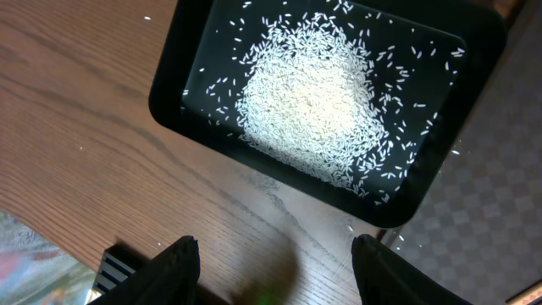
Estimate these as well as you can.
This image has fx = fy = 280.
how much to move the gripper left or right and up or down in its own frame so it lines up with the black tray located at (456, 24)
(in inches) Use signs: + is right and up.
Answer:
(6.0, 2.7)
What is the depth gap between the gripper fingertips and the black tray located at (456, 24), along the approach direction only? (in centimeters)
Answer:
18.1
